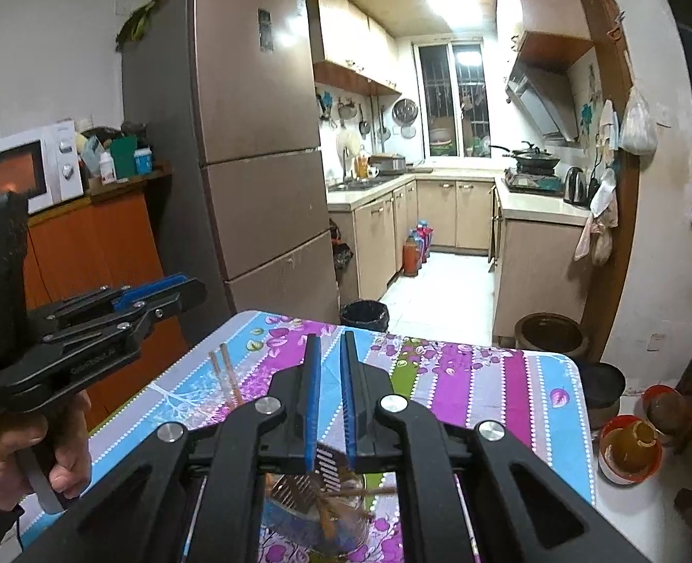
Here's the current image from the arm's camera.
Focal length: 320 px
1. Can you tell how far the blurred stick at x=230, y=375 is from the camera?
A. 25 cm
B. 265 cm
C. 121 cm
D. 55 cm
D
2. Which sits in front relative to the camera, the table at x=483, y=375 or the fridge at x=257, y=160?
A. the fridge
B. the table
B
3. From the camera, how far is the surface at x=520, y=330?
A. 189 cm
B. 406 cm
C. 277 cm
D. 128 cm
D
